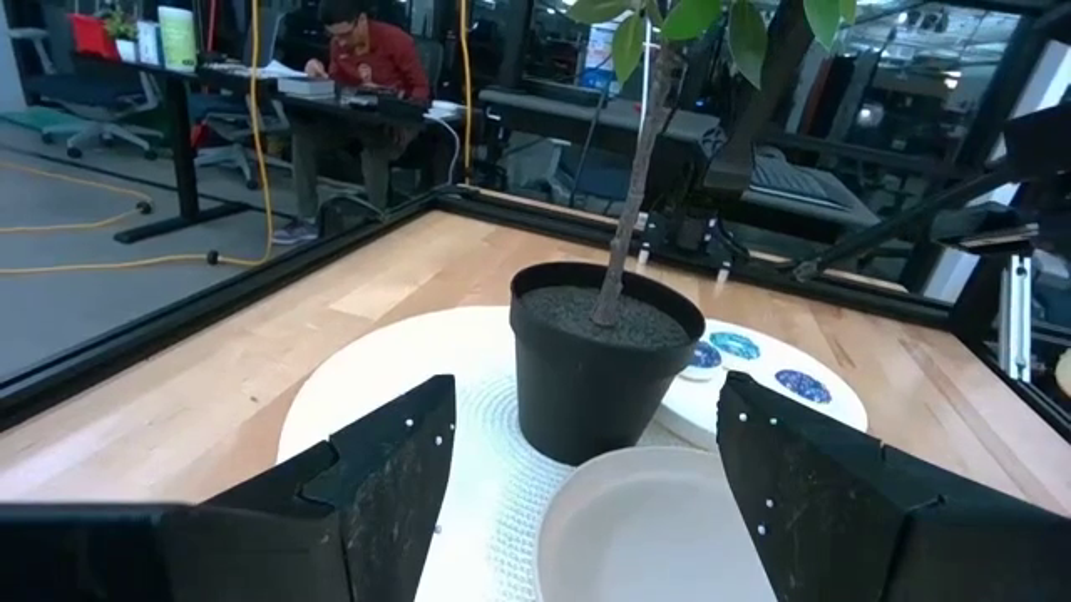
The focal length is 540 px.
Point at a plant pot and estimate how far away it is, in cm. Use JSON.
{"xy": [593, 382], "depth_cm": 30.0}
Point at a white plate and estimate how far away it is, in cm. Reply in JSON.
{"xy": [645, 540], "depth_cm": 29.3}
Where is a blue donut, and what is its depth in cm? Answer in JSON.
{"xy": [794, 378], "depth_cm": 45.4}
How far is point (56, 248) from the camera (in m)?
2.21
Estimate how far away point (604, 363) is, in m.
0.29
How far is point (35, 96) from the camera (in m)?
3.24
